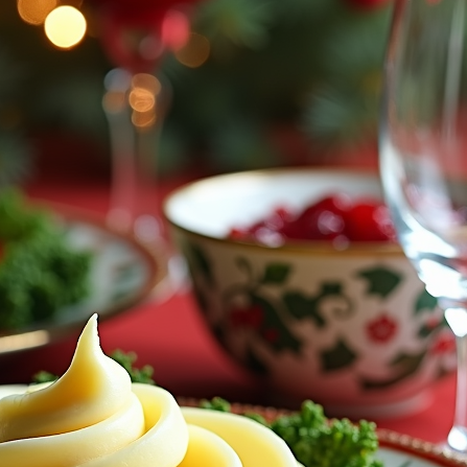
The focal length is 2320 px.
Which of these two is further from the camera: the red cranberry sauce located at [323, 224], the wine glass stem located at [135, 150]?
the wine glass stem
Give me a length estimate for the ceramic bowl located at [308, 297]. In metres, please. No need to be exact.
about 0.13 m
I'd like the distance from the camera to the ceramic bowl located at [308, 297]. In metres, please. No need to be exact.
about 0.89 m
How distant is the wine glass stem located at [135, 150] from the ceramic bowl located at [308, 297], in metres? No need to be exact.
about 0.41 m
